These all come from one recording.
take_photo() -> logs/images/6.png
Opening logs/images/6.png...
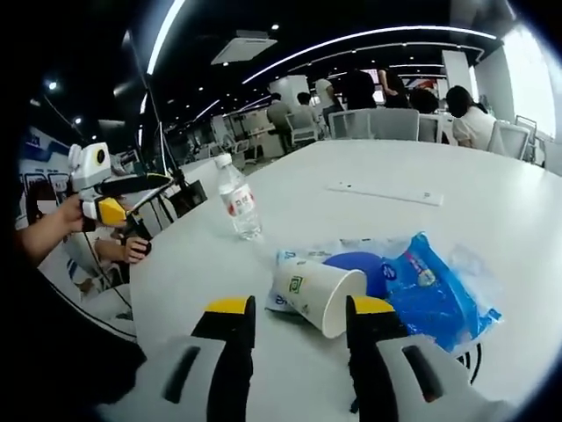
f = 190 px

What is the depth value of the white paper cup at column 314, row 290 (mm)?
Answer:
It's about 152 mm away.
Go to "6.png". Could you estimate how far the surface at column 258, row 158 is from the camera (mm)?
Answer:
About 4575 mm from the camera.
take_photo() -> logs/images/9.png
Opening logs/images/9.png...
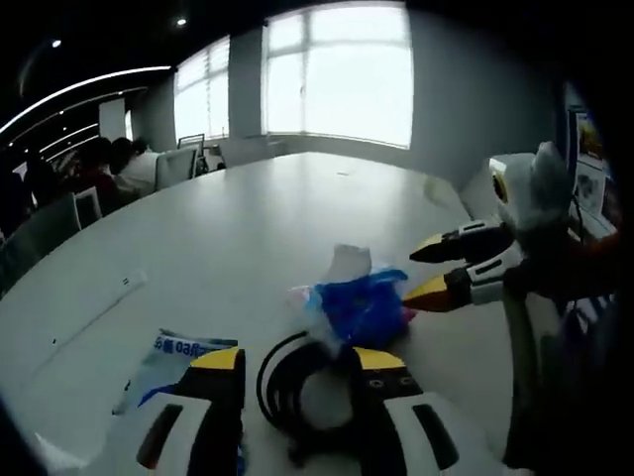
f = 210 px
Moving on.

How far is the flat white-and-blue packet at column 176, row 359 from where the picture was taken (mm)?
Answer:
Close to 172 mm.
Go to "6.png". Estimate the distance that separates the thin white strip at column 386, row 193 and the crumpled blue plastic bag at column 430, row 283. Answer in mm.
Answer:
About 307 mm, straight-line.
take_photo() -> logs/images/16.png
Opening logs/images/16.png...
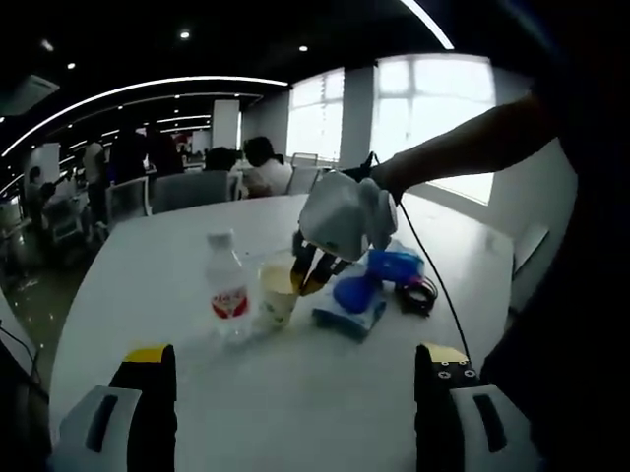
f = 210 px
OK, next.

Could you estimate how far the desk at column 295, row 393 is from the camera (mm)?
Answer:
Maybe 222 mm.
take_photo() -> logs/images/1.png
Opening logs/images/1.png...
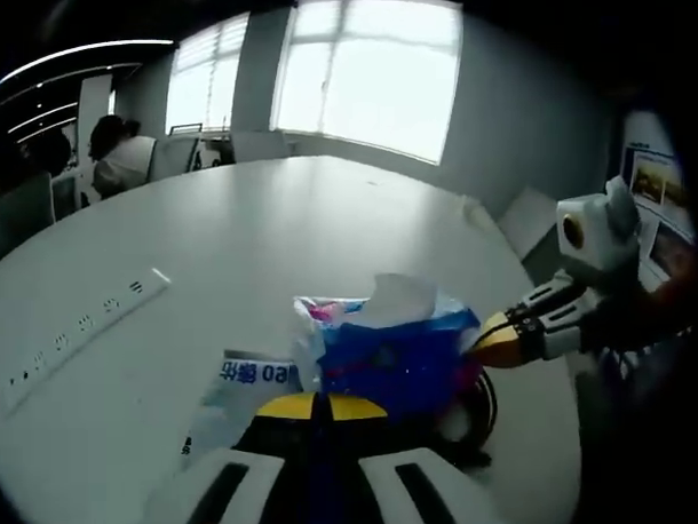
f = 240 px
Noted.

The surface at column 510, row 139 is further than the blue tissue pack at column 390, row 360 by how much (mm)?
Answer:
Approximately 1223 mm.
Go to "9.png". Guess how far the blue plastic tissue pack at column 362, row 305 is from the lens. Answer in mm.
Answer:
The camera is 178 mm from the blue plastic tissue pack at column 362, row 305.
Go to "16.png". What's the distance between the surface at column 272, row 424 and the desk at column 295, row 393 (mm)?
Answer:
I get 54 mm.
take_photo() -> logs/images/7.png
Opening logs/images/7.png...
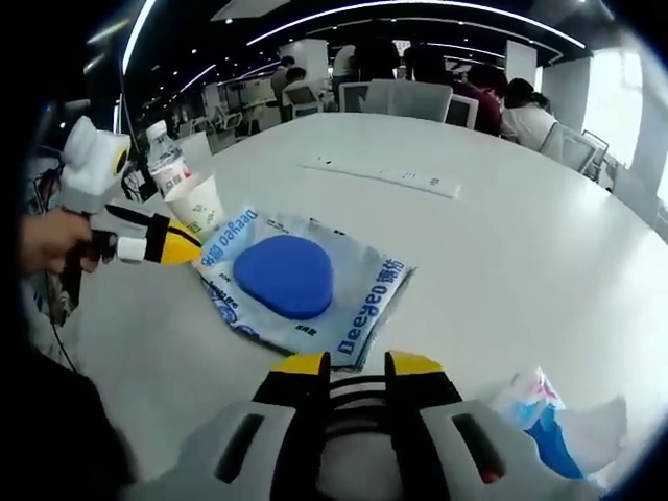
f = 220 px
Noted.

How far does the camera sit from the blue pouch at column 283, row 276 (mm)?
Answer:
Maybe 193 mm.
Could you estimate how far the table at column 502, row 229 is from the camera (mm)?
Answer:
Its depth is about 247 mm.
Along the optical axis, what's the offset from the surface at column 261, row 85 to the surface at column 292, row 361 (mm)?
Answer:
Estimated -3375 mm.
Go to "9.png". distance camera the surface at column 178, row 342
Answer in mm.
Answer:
Depth: 195 mm.
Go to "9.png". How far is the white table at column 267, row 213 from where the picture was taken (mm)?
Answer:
Close to 476 mm.
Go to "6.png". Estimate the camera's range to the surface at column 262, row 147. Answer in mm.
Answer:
I'd estimate 4539 mm.
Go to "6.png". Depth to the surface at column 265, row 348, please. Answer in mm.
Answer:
It's 175 mm away.
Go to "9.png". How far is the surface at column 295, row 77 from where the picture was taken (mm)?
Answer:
1622 mm.
